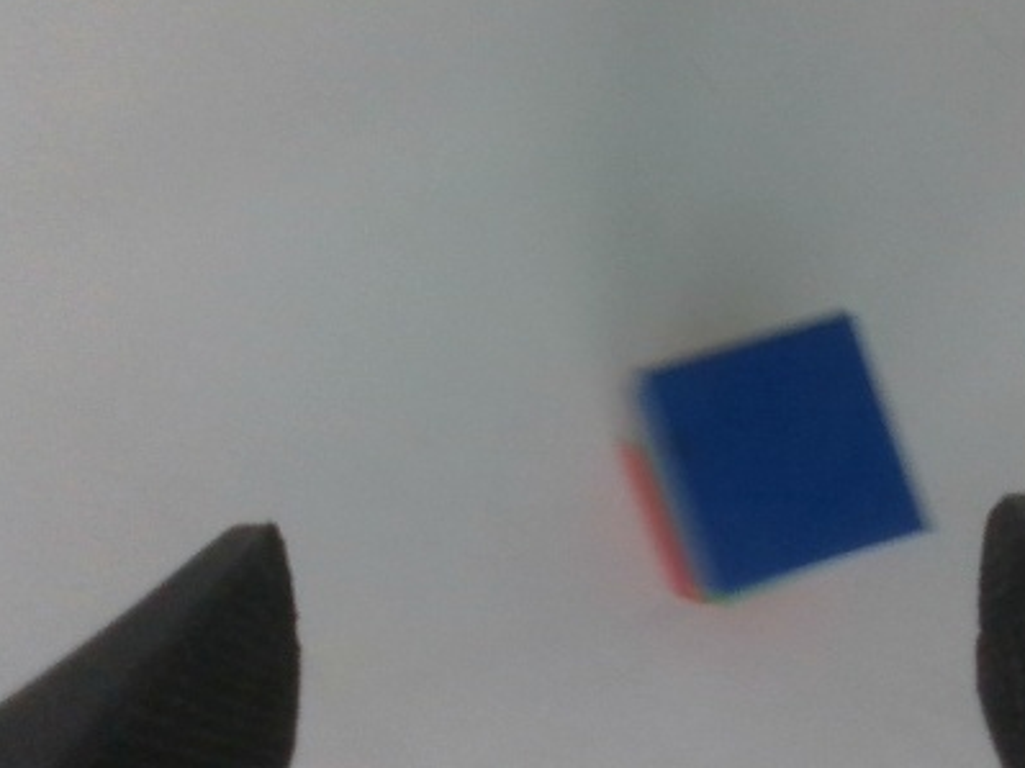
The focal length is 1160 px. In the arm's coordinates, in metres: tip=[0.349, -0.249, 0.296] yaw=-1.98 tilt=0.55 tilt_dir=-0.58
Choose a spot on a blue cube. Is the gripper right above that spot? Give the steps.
Blue cube: pixel (782, 455)
Where the gripper would land: (553, 543)
Gap right in the image ≈ 0.048 m
Gap up in the image ≈ 0.021 m
Image right, in the arm's axes = (cos(yaw), sin(yaw)) = (cos(-1.98), sin(-1.98)) = (-0.398, -0.917)
Image up, in the arm's axes = (-sin(yaw), cos(yaw)) = (0.917, -0.398)
Move = gap right × image right + gap up × image up = 0.048 × (-0.398, -0.917) + 0.021 × (0.917, -0.398) = (0.000, -0.052) m
New position = tip + move = (0.349, -0.249) + (0.000, -0.052) = (0.349, -0.301) m
Distance to move = √(0.000² + (-0.052)²) = 0.052 m
Lined up (within 0.02 m)? 0.052 ≥ 0.02, so no
